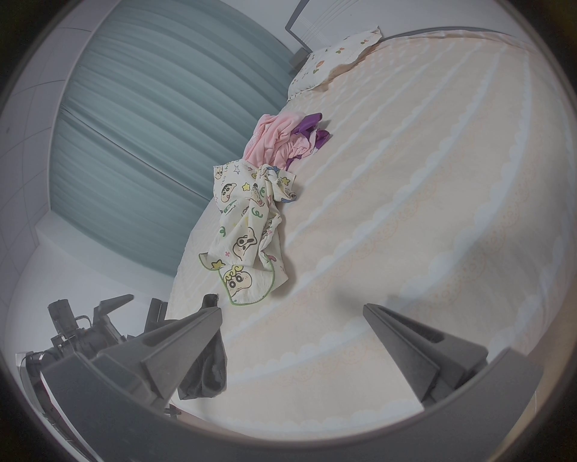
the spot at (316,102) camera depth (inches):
18.7
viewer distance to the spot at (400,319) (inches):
2.4
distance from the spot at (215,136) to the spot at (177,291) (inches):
52.9
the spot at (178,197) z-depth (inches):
59.4
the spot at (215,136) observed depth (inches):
49.4
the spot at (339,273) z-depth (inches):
6.1
